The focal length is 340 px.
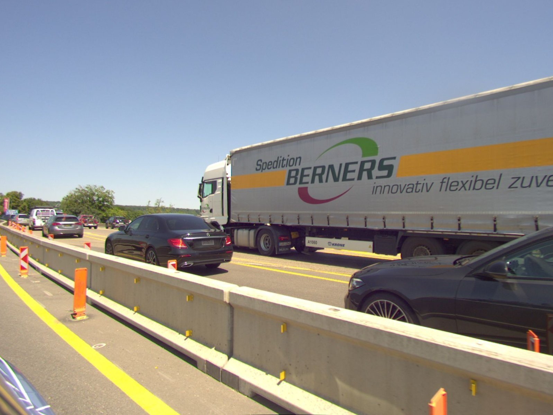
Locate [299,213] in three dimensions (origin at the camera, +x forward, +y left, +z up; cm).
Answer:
(1101, -74, -20)

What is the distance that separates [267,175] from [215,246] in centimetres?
445

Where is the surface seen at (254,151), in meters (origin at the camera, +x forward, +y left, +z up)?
(12.79, 0.82, 1.99)

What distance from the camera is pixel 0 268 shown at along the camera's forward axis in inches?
385

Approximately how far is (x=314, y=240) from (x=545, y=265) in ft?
31.0

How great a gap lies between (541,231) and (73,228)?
76.2ft

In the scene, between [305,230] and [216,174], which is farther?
[216,174]

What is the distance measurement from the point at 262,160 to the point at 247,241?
2.88m

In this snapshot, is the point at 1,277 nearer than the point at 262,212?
Yes

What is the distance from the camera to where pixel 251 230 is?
12.9 metres

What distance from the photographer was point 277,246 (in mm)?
12137

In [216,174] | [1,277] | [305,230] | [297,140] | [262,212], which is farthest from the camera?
[216,174]

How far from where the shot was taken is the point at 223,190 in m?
14.6

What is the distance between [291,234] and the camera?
37.5 feet

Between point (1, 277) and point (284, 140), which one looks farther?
point (284, 140)

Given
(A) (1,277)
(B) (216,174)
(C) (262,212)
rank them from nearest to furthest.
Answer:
(A) (1,277)
(C) (262,212)
(B) (216,174)

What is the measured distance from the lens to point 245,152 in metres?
13.1

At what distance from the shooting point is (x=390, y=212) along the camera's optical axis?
8.61m

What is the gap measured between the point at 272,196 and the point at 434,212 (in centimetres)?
558

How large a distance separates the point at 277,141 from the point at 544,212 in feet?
25.5

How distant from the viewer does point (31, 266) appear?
33.3ft

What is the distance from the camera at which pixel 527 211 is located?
6476 millimetres

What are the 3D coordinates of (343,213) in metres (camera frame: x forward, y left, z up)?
(9.73, -1.89, -0.16)
